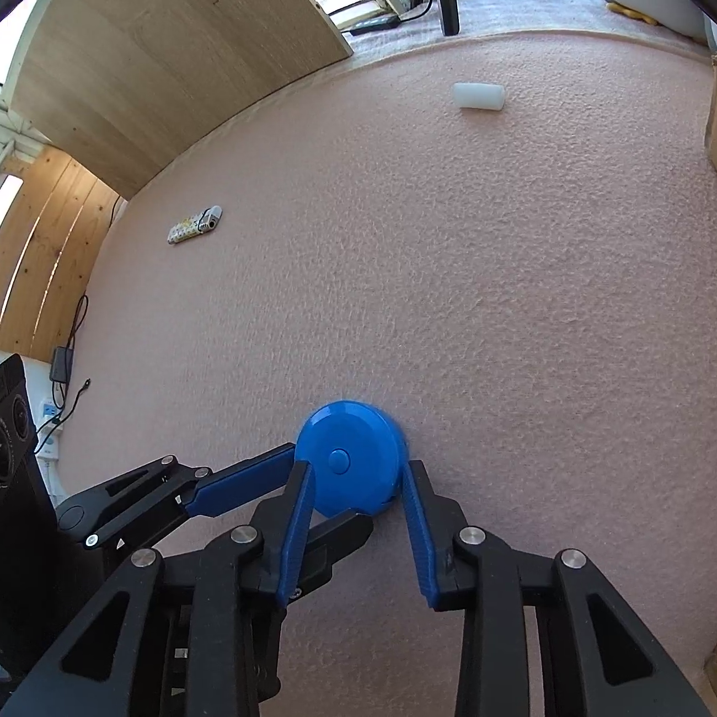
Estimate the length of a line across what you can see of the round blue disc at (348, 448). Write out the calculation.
True size ≈ 4.7 cm
Opposite edges: (330, 403), (376, 513)
Apparent size = √((376 − 330)² + (513 − 403)²) = 119 px
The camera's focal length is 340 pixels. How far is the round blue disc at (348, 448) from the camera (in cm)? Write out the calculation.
Distance from the camera = focal length × true size ÷ apparent size = 340 × 4.7 ÷ 119 = 13.4 cm
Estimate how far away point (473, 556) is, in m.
0.070
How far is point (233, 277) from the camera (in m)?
0.220
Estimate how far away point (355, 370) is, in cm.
15.4
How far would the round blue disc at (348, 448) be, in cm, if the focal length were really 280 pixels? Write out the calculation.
Distance from the camera = focal length × true size ÷ apparent size = 280 × 4.7 ÷ 119 = 11.1 cm
